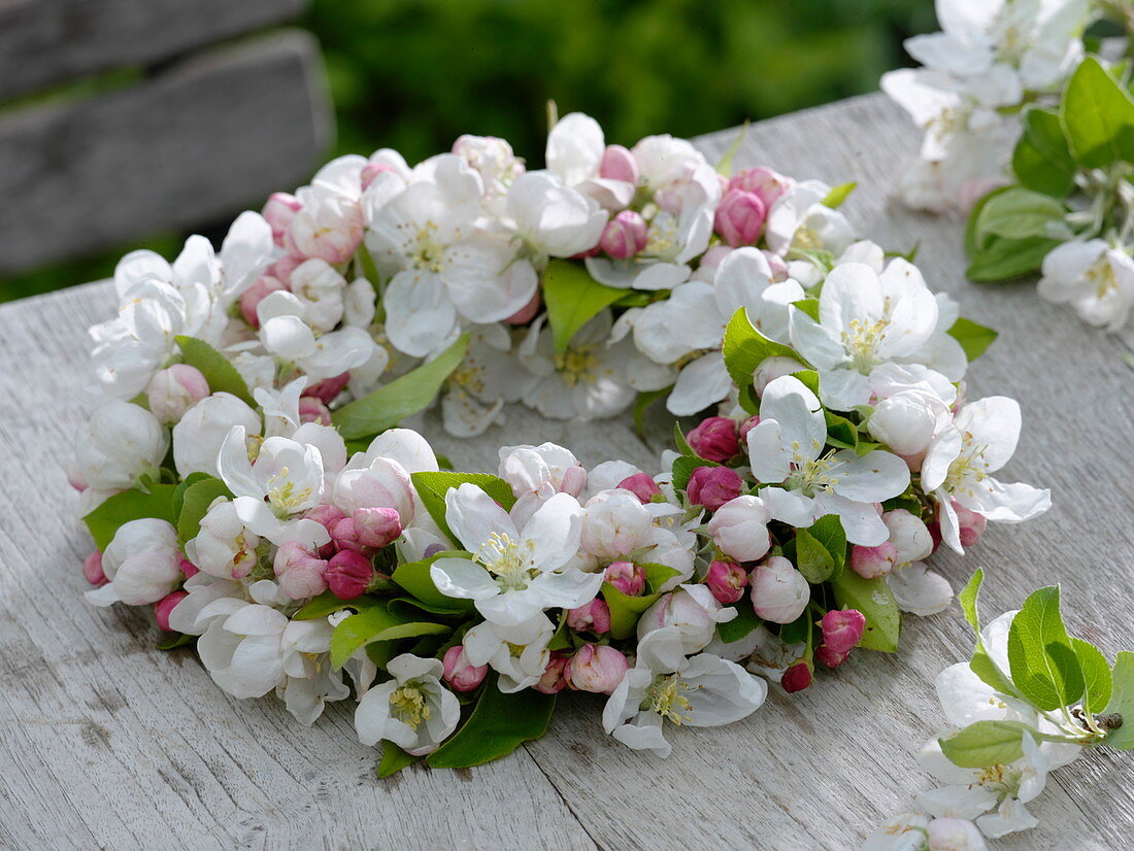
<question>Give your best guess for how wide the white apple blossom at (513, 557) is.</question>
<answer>Approx. 0.039m.</answer>
